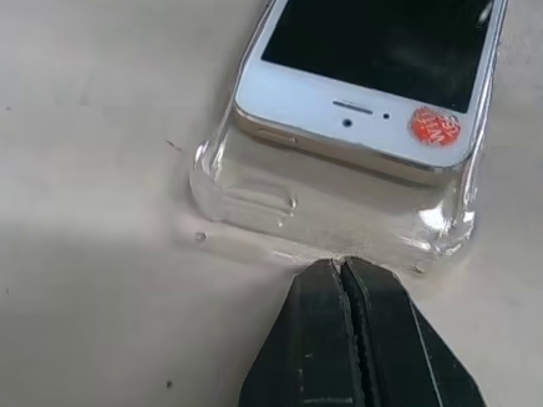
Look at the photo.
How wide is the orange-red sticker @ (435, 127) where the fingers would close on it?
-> 1.1 cm
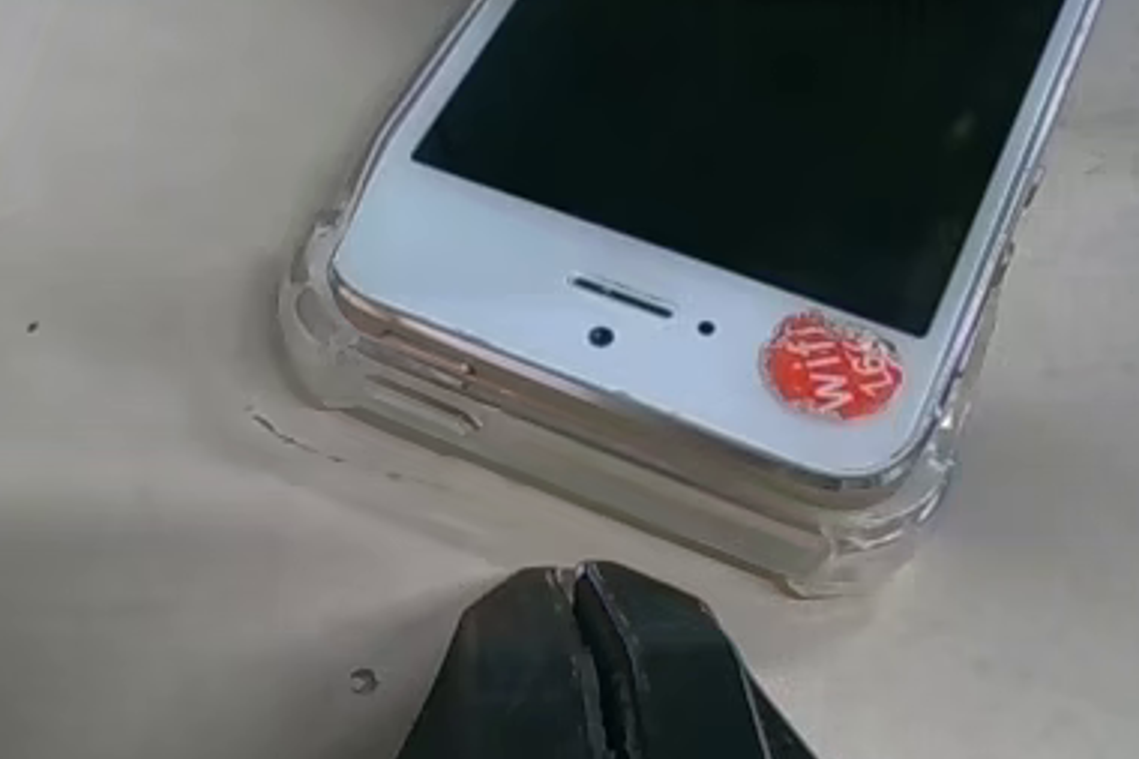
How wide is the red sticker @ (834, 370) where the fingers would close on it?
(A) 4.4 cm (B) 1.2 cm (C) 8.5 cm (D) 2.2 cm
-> B
